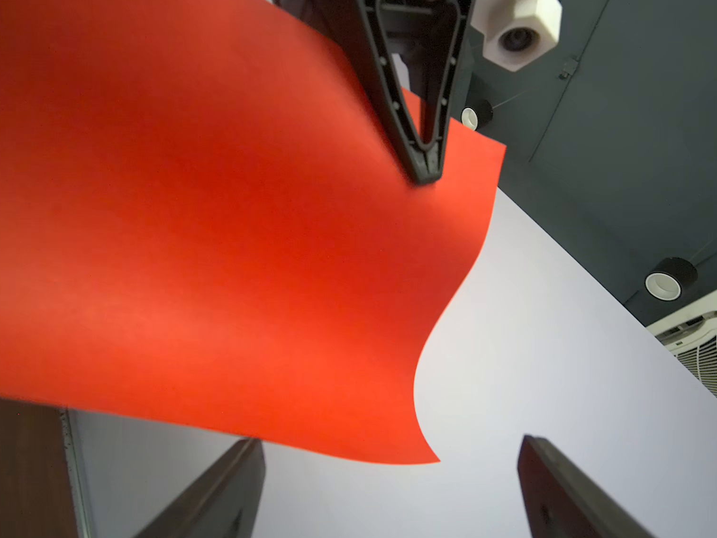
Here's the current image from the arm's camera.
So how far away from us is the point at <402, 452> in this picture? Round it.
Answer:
about 6 inches
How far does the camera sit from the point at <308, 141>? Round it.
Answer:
about 5 inches
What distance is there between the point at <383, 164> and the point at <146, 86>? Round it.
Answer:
about 3 inches
